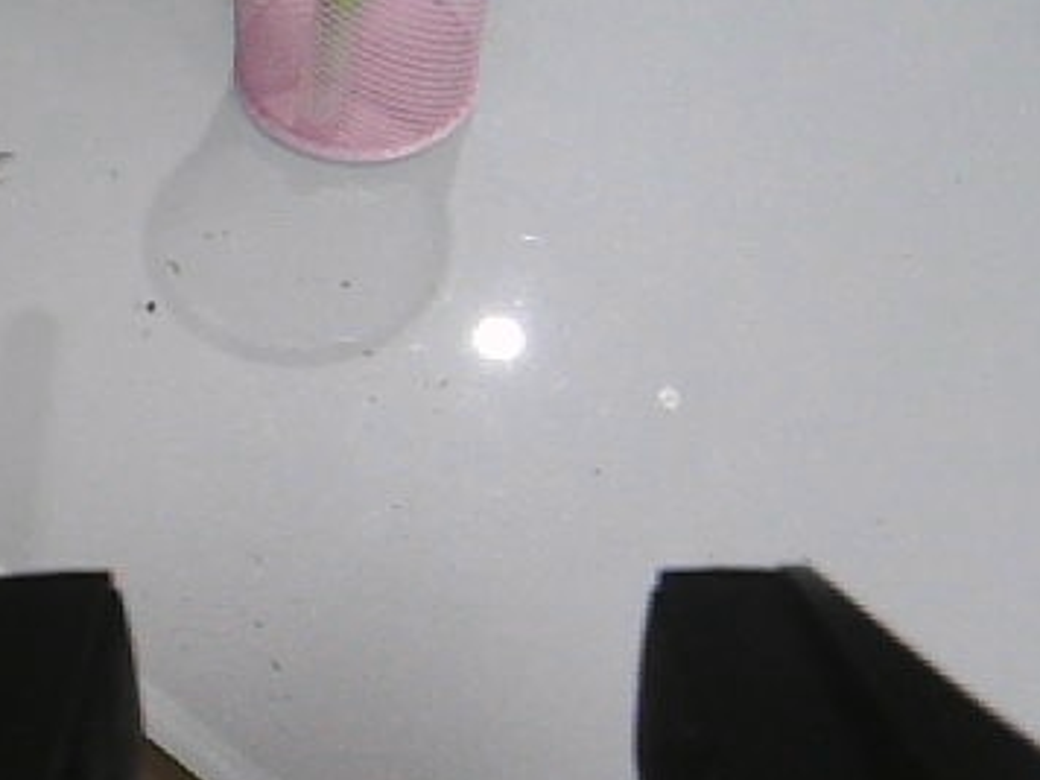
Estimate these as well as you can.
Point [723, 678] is twenty-five centimetres above the tabletop.
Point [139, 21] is zero centimetres above the tabletop.
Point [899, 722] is twenty-six centimetres above the tabletop.
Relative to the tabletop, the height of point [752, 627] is twenty-five centimetres.
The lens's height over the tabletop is thirty-five centimetres.
